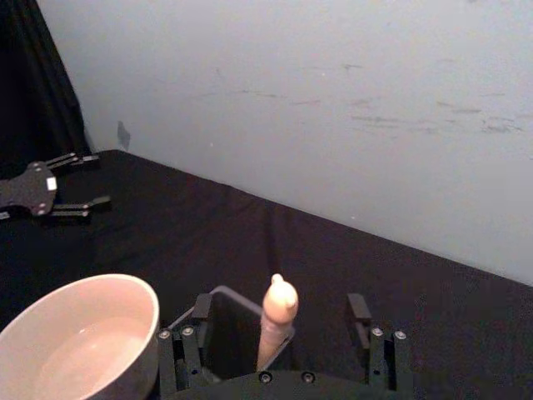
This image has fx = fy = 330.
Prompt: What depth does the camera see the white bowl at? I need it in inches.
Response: 12.5 inches

